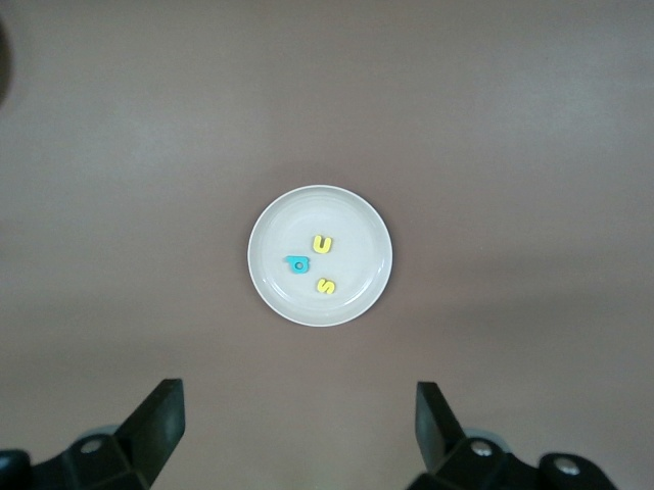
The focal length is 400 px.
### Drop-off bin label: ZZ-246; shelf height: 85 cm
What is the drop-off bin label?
ZZ-246

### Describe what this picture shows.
Three small colourful letter pieces, two yellow and one blue, sit on a white plate on a plain greyish-brown surface, with black gripper fingers at the bottom edge.

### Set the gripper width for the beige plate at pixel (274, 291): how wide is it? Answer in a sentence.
It measures about 20 centimetres.

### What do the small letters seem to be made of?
They look like they are made of plastic or foam.

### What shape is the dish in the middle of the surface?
Round

